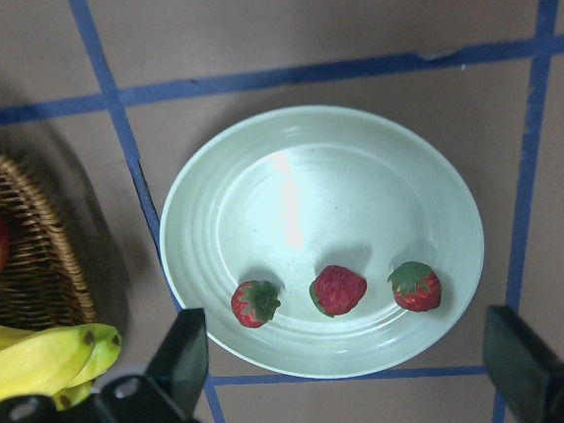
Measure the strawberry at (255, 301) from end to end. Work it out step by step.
Real size ≈ 3.0 cm
Edge pixels: (236, 315), (274, 289)
Size in pixels = √((274 - 236)² + (315 - 289)²) = 46 px
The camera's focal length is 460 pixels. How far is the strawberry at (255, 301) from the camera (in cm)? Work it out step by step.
Depth = focal length · real size / size in pixels = 460 · 3.0 / 46 = 30.0 cm
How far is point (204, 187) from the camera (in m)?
0.271
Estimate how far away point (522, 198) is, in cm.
28.4
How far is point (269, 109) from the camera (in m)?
0.263
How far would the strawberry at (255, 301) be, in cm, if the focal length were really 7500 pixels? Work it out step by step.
Depth = focal length · real size / size in pixels = 7500 · 3.0 / 46 = 489.1 cm
